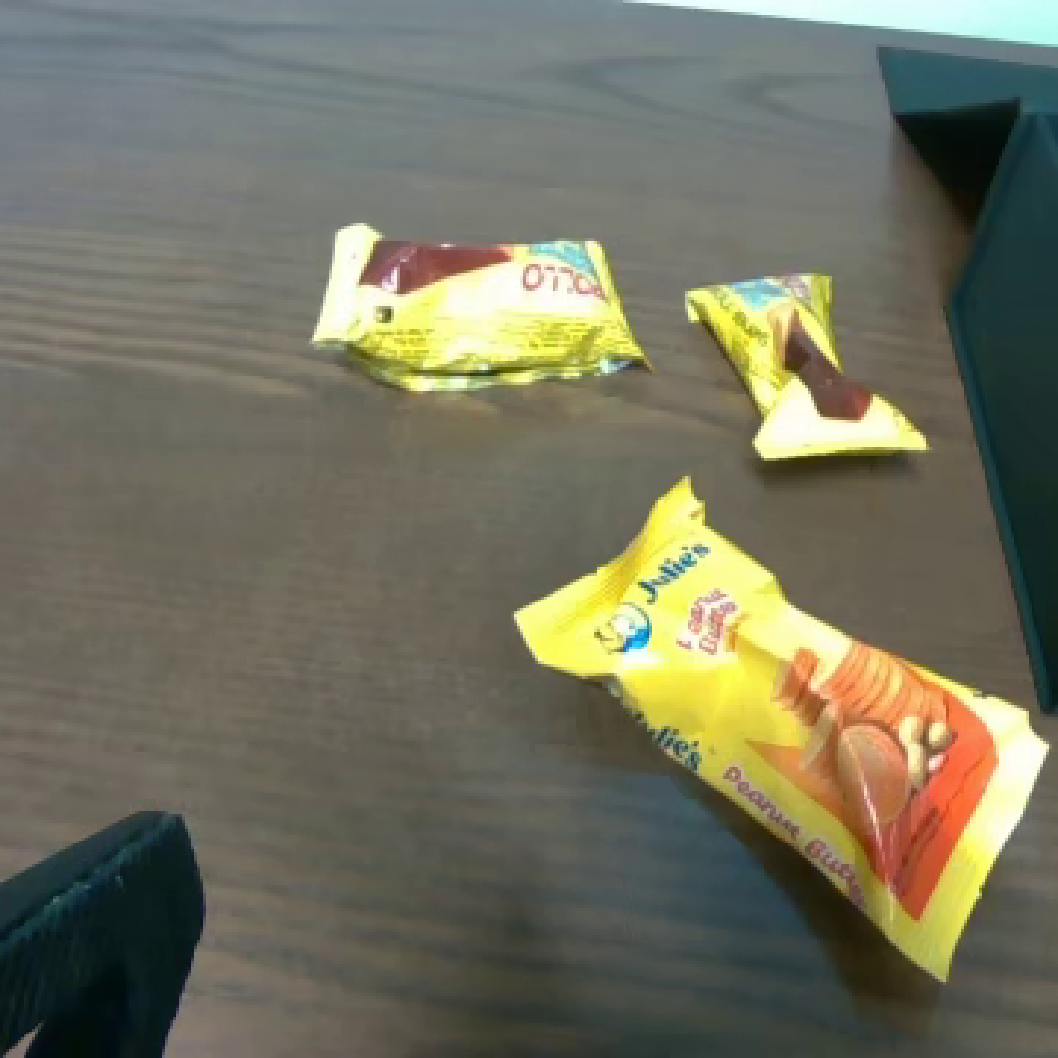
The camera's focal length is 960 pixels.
- Jaw opening for the yellow Apollo cake packet at 451,312? No need to be exact. Tell me briefly.
- About 5 cm.
- I'm curious how long the yellow Apollo cake packet at 451,312 is. No need to be exact. Tell me briefly.
- 10 cm.
